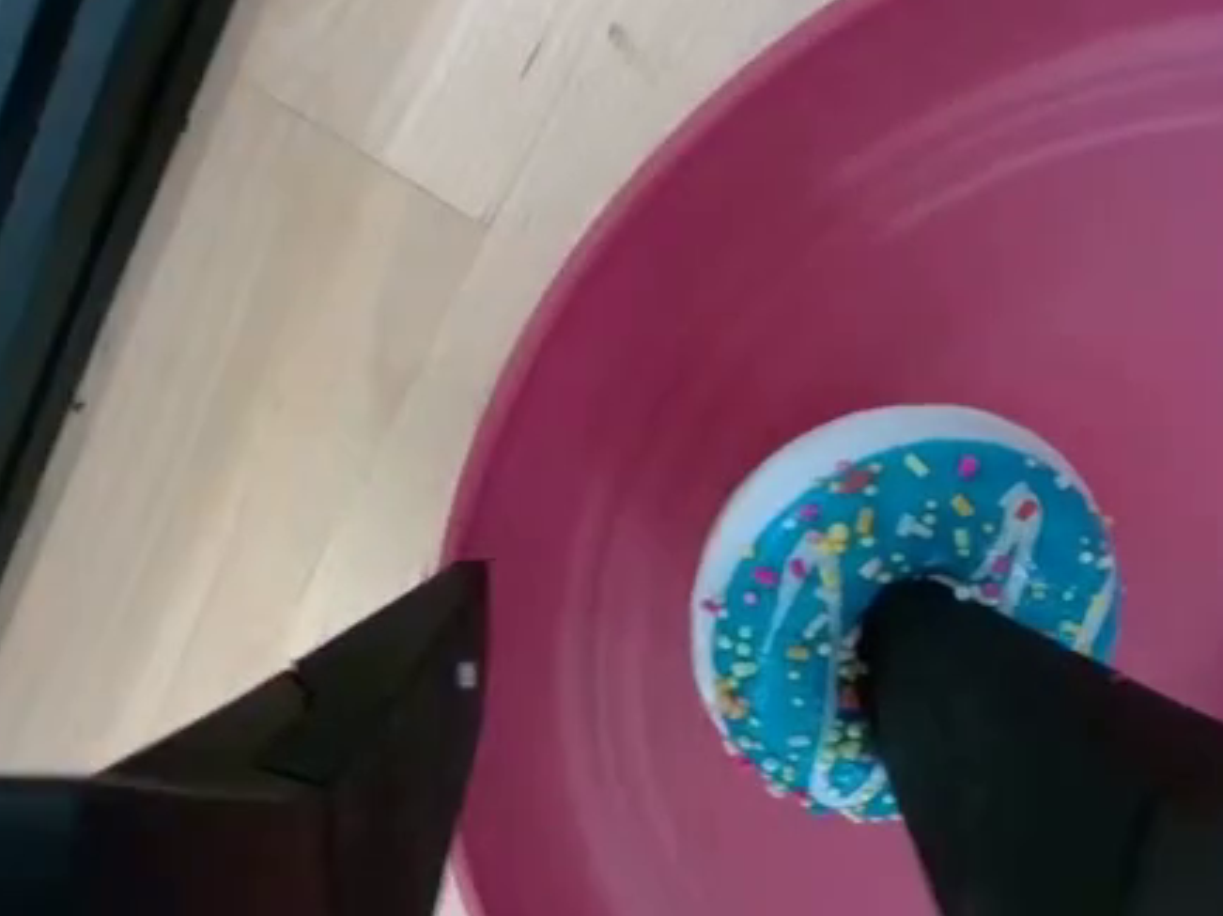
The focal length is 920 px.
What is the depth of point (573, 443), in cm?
11.1
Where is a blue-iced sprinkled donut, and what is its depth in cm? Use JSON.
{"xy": [815, 607], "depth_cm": 9.7}
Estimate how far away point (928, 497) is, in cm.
9.4
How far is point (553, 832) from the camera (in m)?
0.121
